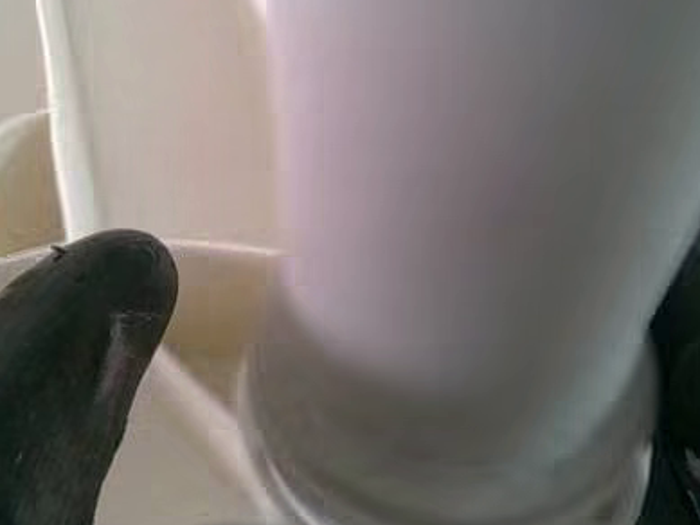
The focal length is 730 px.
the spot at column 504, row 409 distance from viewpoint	7 cm
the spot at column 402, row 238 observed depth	6 cm
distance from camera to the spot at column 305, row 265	7 cm
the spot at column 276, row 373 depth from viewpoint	8 cm
